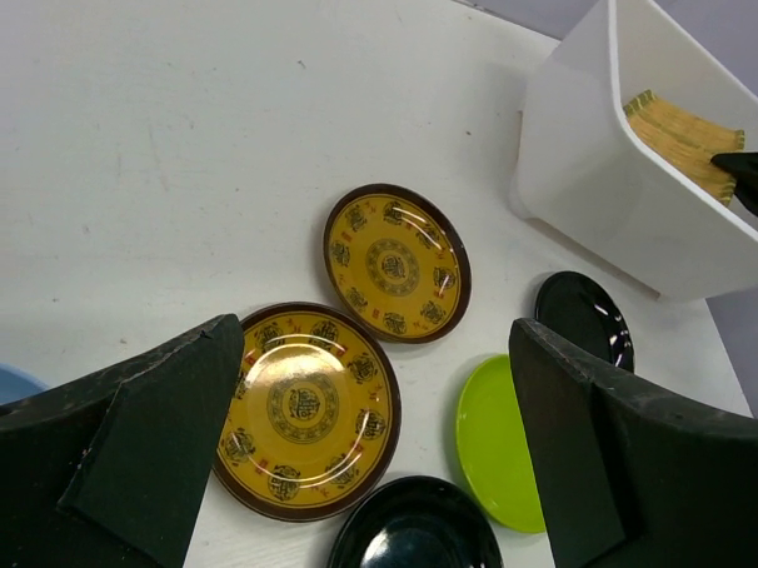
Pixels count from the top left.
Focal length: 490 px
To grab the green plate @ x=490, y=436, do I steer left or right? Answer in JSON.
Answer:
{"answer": "right"}
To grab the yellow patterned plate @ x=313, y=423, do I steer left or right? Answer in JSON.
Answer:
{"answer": "left"}
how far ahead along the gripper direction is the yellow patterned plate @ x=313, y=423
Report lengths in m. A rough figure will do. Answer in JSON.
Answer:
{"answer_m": 0.06}
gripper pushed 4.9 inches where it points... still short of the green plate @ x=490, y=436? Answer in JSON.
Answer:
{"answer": false}
